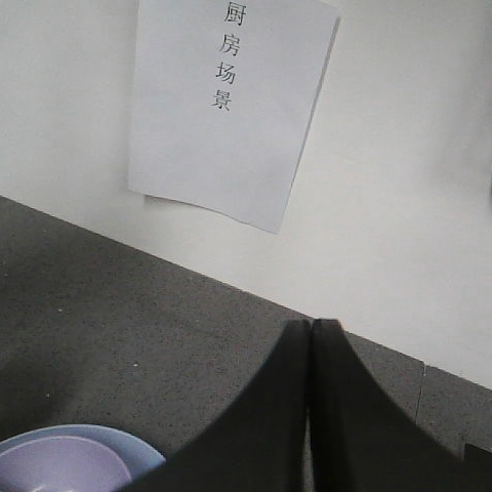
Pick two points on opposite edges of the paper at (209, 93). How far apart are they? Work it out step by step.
Actual size: about 20.8 cm
Endpoints: (134, 73), (308, 120)
Size in pixels = sqrt((308 - 134)^2 + (120 - 73)^2) = 180 px
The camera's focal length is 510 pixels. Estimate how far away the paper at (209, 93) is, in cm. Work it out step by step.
Depth = focal length * actual size / size in pixels = 510 * 20.8 / 180 = 58.9 cm
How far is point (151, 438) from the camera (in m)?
0.512
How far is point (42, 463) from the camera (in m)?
0.435
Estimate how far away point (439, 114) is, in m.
0.526
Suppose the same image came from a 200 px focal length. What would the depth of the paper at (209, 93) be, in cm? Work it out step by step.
Depth = focal length * actual size / size in pixels = 200 * 20.8 / 180 = 23.1 cm
